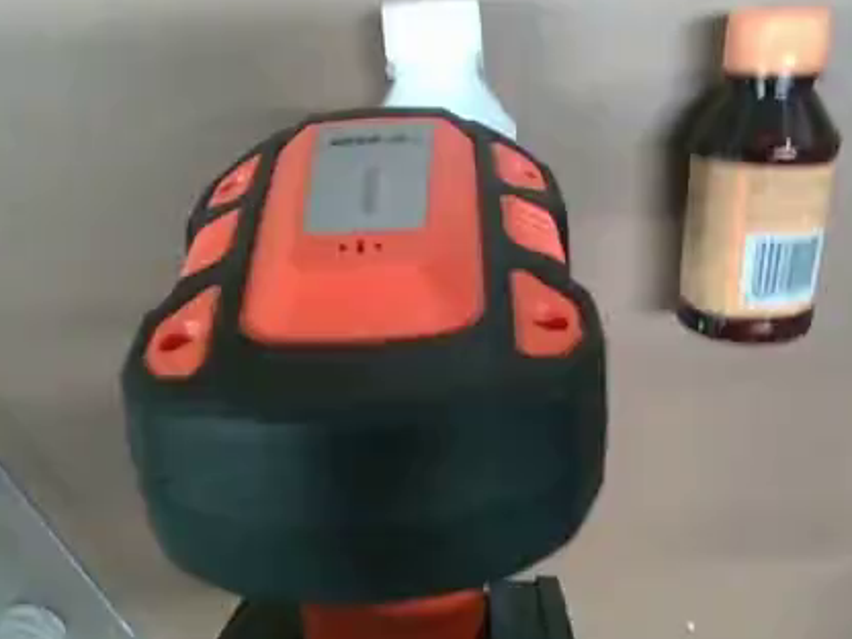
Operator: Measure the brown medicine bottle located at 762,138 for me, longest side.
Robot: 98 millimetres
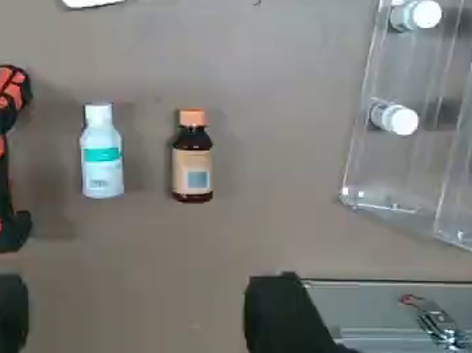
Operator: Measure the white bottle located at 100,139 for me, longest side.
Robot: 99 millimetres
